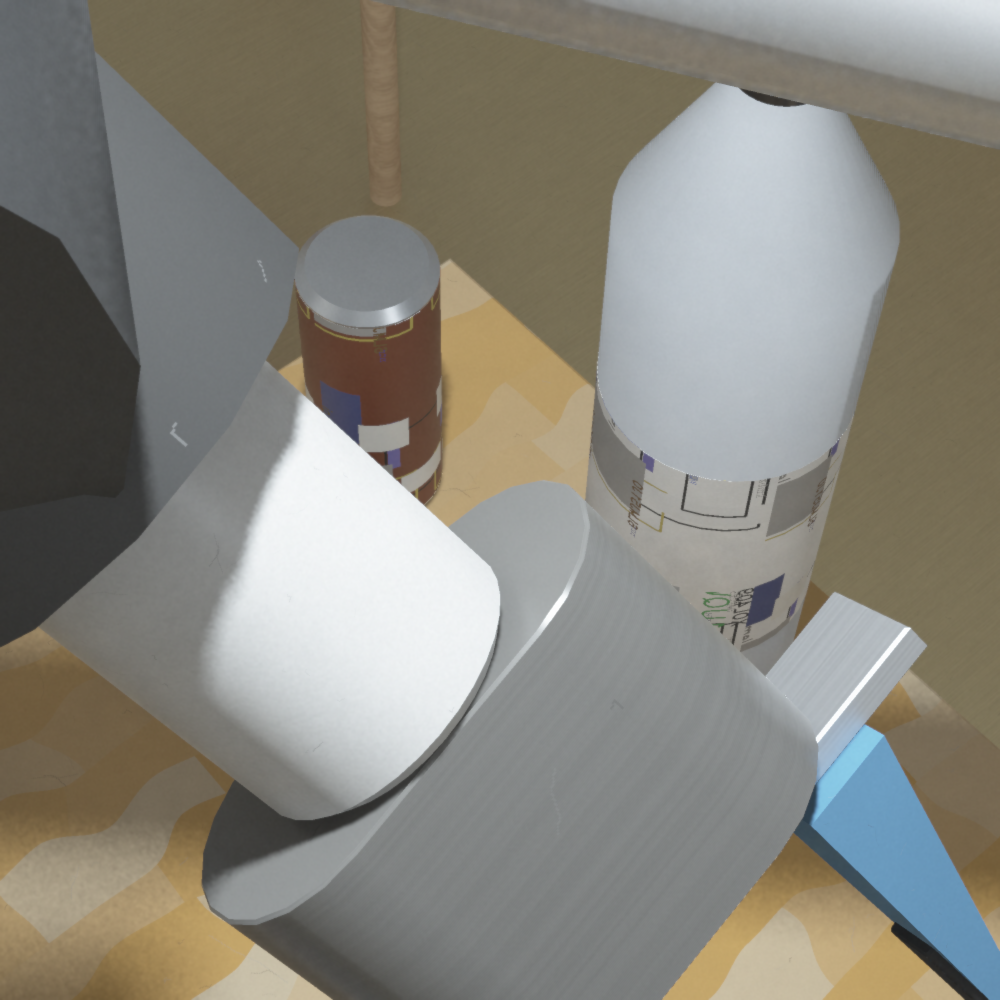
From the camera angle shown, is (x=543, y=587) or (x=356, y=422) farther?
(x=356, y=422)

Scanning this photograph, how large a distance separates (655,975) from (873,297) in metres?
0.339

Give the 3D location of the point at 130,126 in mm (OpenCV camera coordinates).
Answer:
(-45, -46, 254)

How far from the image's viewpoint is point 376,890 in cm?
29.3

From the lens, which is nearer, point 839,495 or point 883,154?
point 839,495

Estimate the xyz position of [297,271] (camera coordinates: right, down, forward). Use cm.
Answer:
(-7.3, -8.3, 74.6)

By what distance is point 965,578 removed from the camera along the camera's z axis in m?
1.603

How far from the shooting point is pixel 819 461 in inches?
26.67

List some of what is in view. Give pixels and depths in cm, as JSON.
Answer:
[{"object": "can", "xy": [376, 342], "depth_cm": 74.1}]

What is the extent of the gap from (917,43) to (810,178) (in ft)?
0.772

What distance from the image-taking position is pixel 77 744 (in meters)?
0.784

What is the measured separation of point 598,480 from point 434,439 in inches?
4.50

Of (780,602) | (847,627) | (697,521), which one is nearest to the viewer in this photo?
(847,627)

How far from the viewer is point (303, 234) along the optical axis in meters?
1.788

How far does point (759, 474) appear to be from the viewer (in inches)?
26.24

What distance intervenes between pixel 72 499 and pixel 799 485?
46.3 centimetres

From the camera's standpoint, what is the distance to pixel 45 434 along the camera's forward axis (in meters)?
0.232

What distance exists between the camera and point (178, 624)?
27.1cm
